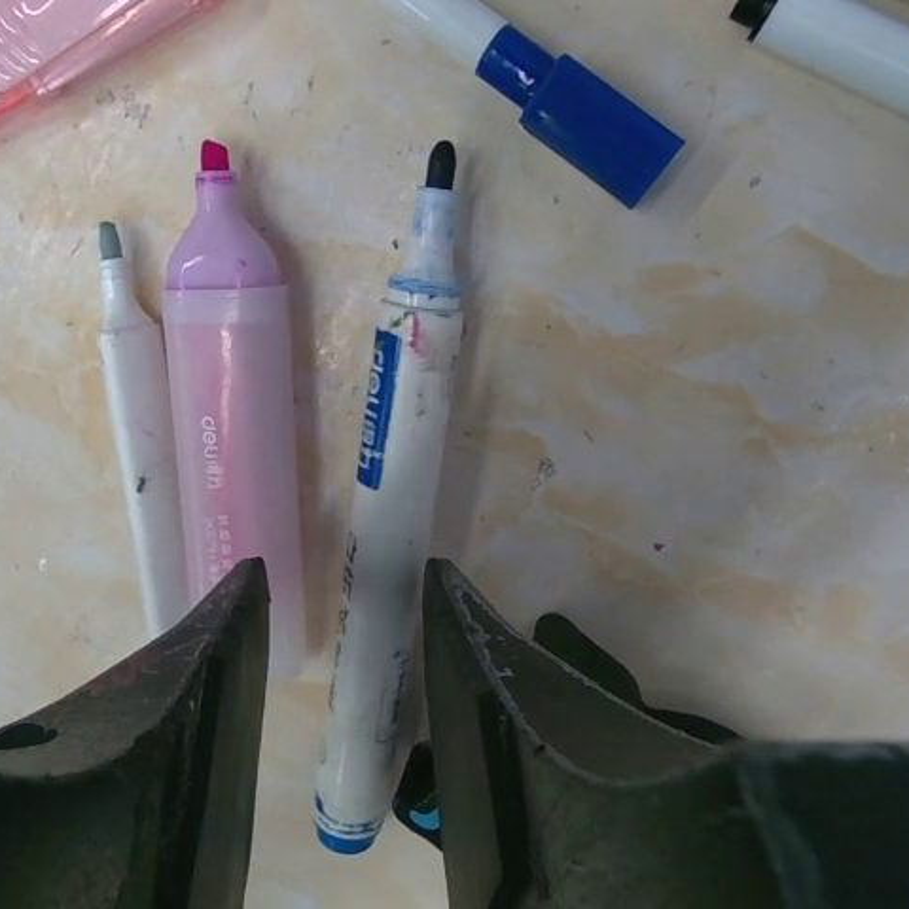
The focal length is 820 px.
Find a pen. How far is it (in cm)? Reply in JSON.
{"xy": [421, 317], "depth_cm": 13.7}
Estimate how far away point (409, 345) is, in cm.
13.7
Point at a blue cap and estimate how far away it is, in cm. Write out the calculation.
Position in the image: (584, 118)
Edges: (489, 48), (658, 175)
Size in pixels = √((658 - 489)² + (175 - 48)²) = 211 px
True size ≈ 3.3 cm
Depth = focal length × true size / size in pixels = 820 × 3.3 / 211 = 12.8 cm
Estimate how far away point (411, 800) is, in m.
0.157
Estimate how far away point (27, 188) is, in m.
0.163
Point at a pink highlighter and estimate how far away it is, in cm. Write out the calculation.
Position in the image: (226, 313)
Edges: (173, 415), (294, 407)
Size in pixels = √((294 - 173)² + (415 - 407)²) = 121 px
True size ≈ 2.3 cm
Depth = focal length × true size / size in pixels = 820 × 2.3 / 121 = 15.6 cm
